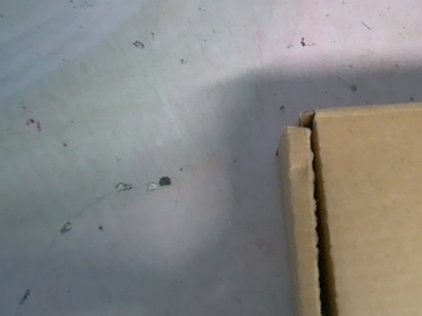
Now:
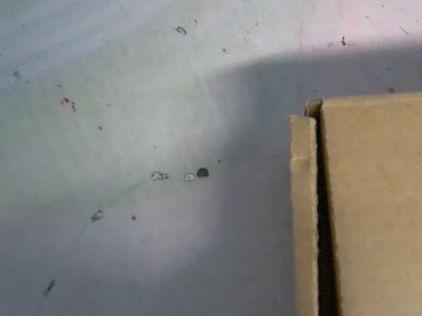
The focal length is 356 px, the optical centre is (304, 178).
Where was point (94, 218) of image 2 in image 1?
[63, 230]
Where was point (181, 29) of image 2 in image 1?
[139, 44]
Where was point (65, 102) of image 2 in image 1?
[31, 123]
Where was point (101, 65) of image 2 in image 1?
[63, 85]
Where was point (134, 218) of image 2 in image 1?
[100, 228]
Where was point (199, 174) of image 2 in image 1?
[161, 182]
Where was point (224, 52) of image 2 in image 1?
[182, 62]
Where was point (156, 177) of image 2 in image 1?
[120, 188]
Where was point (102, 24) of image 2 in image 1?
[62, 44]
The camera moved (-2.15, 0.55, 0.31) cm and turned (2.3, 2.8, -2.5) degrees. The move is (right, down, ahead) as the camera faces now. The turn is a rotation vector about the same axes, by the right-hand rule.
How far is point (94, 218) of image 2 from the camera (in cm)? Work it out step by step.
Same point in image 1: (63, 230)
Lens distortion: small, but non-square pixels can throw off triangulation
Depth by eye ≈ 11.1 cm
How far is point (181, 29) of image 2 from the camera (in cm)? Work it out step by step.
Same point in image 1: (139, 44)
Lens distortion: small, but non-square pixels can throw off triangulation
Depth by eye ≈ 12.6 cm
